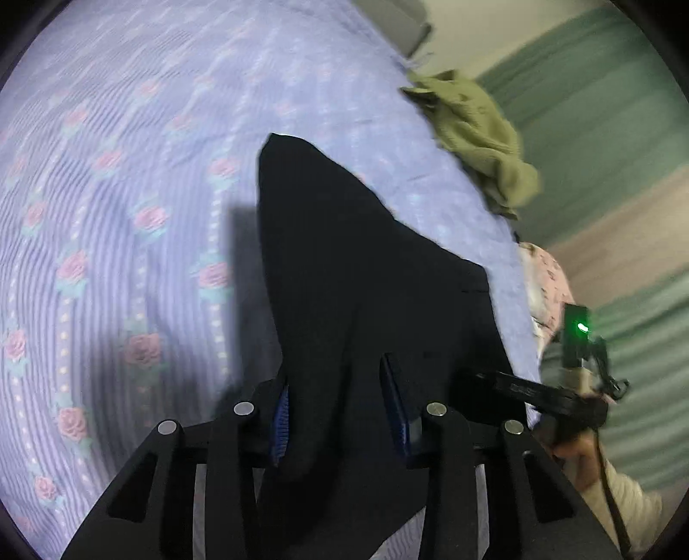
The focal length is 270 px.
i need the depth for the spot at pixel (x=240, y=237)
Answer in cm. 18.1 cm
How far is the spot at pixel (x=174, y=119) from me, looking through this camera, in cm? 16.2 cm
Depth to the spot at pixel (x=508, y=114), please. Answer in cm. 110.3 cm
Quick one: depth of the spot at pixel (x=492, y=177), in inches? 21.3 in
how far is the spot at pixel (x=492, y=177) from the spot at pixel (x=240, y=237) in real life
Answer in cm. 63.1 cm
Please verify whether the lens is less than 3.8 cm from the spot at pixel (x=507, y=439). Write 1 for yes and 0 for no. 0
